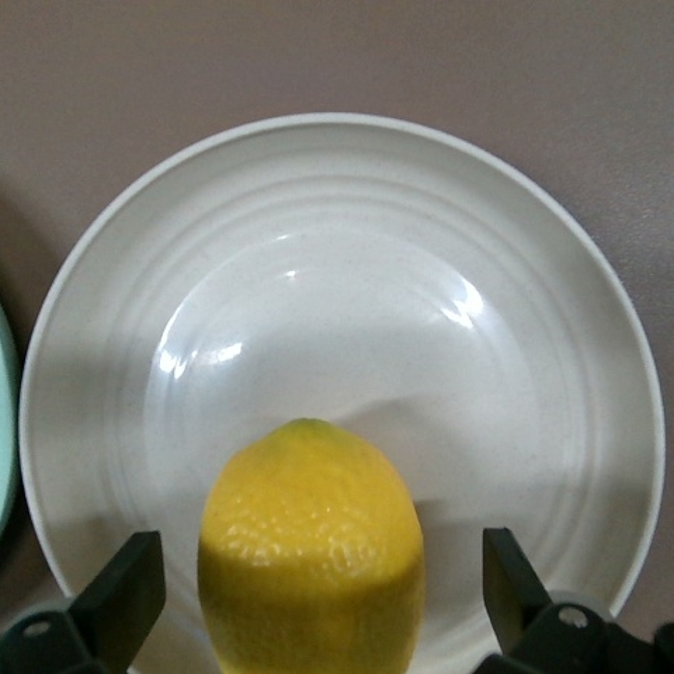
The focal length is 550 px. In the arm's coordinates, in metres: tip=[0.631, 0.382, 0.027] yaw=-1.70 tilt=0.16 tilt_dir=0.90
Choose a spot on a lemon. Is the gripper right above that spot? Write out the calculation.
Lemon: at (311, 560)
Going straight down, the gripper lands at: (324, 537)
Offset right in the picture ≈ 0.006 m, after correcting for the viewing angle (in raw pixels, the point is left of the landing spot)
Offset up in the picture ≈ 0.011 m, after correcting for the viewing angle (in raw pixels, the point is below the landing spot)
Picture right, in the arm's axes = (cos(yaw), sin(yaw)) = (cos(-1.70), sin(-1.70)) = (-0.129, -0.992)
Picture up, in the arm's axes = (-sin(yaw), cos(yaw)) = (0.992, -0.129)
Move = offset right × picture right + offset up × picture up = 0.006 × (-0.129, -0.992) + 0.011 × (0.992, -0.129) = (0.010, -0.007) m
New position = tip + move = (0.631, 0.382) + (0.010, -0.007) = (0.641, 0.375) m
Length of the move = √(0.010² + (-0.007)²) = 0.012 m
Lined up (within 0.02 m)? 0.012 < 0.02, so yes
